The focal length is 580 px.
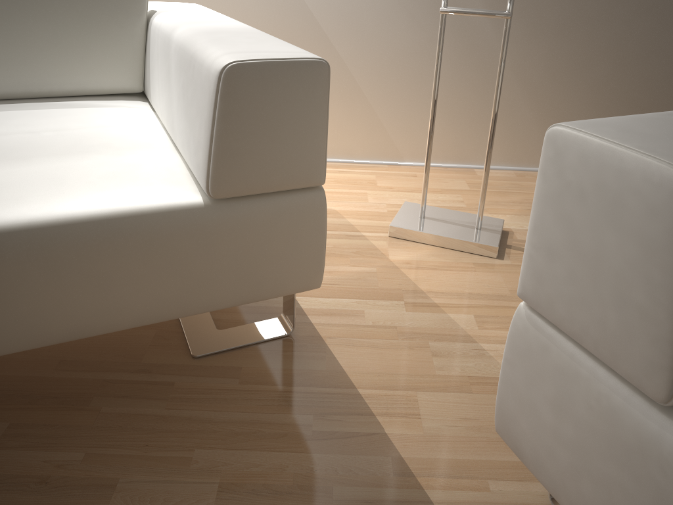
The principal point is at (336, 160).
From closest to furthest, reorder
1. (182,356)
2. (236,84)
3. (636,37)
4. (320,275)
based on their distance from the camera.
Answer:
(236,84) → (320,275) → (182,356) → (636,37)

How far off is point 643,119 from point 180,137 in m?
0.68

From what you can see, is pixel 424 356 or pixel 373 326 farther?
pixel 373 326

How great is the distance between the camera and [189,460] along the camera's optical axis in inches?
33.7

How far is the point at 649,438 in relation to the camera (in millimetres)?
484

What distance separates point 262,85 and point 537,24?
1434 millimetres

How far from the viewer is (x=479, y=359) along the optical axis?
1.10 metres

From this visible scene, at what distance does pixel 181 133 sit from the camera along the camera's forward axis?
944 millimetres

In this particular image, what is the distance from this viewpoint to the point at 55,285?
2.50 ft

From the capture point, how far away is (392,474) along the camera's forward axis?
849 mm

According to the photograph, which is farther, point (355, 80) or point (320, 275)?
point (355, 80)

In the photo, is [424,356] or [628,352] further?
[424,356]

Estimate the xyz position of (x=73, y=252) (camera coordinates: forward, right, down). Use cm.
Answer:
(76, -35, 12)

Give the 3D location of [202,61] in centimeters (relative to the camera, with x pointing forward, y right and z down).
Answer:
(85, -20, -15)

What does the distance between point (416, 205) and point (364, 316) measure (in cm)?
54

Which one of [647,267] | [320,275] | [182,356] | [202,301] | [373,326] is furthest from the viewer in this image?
[373,326]

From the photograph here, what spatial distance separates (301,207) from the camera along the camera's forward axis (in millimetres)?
892

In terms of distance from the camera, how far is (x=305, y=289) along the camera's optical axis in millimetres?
951

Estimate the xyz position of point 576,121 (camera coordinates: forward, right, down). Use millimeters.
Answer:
(552, 230, -37)

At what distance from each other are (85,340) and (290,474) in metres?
0.50

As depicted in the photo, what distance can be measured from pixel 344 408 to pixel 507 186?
1192 mm

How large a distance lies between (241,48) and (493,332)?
2.53 feet

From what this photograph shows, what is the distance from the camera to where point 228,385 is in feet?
3.30
